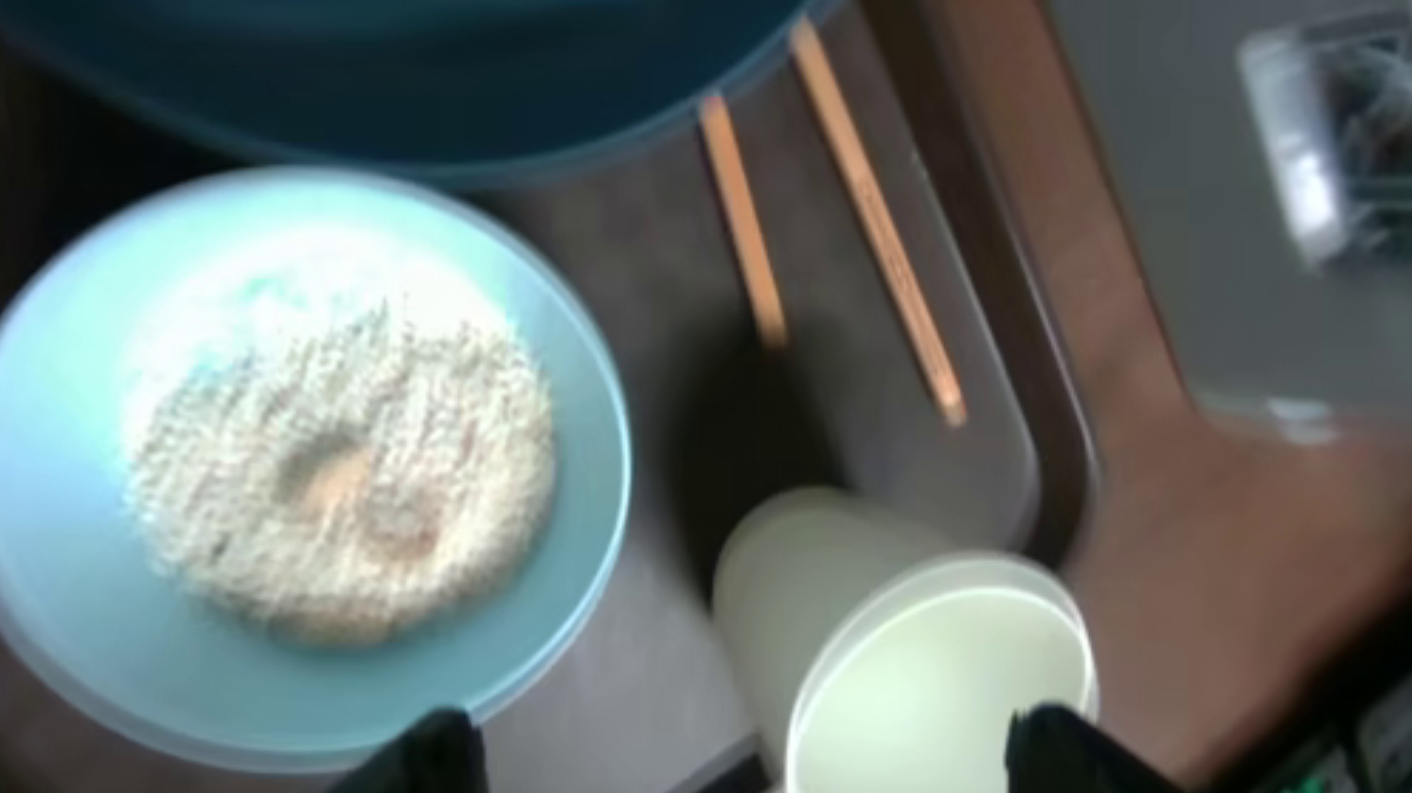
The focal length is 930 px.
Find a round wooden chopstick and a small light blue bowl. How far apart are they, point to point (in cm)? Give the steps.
Round wooden chopstick: pixel (825, 72), depth ≈ 24.0 cm
Small light blue bowl: pixel (231, 697), depth ≈ 19.3 cm
Difference in the image plane ≈ 19.7 cm
Depth difference = 24.0 - 19.3 = 4.7 cm
Straight-line distance = √(difference in the image plane² + depth difference²) = √(19.7² + 4.7²) = 20.3 cm
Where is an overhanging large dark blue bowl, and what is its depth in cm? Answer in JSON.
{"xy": [438, 46], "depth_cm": 20.1}
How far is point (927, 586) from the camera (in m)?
0.192
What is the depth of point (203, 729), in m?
0.184
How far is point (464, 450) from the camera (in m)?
0.214
